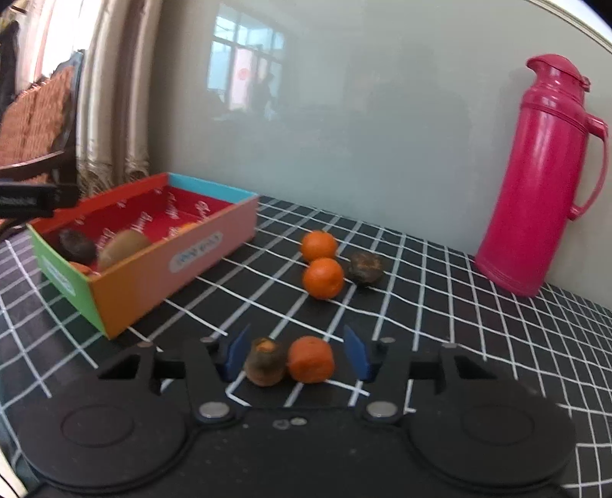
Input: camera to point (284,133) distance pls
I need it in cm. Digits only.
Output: 51.7
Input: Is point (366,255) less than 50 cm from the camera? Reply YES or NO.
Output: YES
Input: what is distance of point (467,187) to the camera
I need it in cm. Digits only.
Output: 42.6
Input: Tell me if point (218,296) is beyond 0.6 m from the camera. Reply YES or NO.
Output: NO
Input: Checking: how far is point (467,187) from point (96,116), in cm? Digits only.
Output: 80.8
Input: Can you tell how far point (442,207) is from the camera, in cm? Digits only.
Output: 45.8
